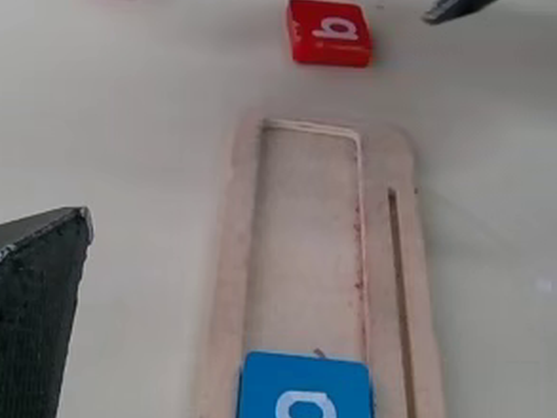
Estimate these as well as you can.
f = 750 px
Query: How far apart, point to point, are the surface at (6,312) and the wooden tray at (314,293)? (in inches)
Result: 5.5 inches
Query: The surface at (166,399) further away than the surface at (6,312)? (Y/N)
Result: Y
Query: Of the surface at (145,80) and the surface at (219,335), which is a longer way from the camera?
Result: The surface at (145,80)
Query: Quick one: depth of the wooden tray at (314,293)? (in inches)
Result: 8.3 inches
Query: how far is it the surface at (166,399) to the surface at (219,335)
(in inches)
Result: 0.8 inches
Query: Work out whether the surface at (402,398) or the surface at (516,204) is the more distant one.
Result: The surface at (516,204)
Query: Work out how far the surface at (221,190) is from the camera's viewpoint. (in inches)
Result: 9.2 inches
